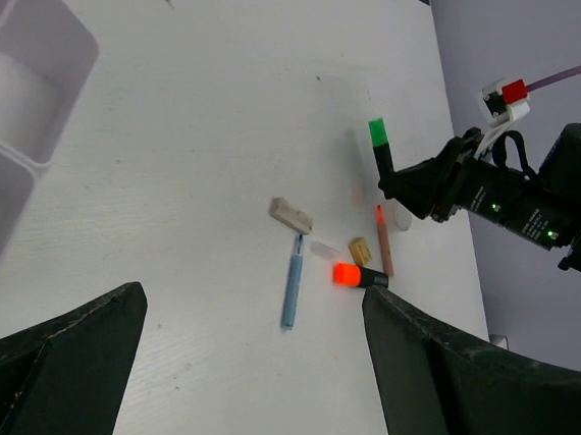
distance camera the white tray at 21,55
(in cm) A rough figure will do. Digits only.
26
gripper has to go right for the white tray at 21,55?
no
